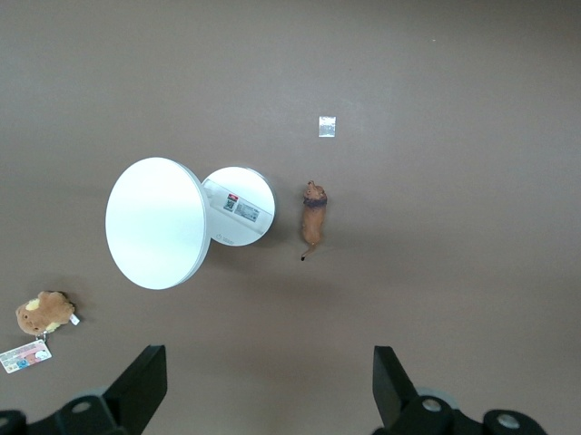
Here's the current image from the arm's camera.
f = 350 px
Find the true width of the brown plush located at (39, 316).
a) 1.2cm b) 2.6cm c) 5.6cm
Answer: c
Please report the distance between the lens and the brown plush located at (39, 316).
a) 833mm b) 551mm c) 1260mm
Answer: b
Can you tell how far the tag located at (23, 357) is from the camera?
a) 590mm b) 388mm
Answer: a
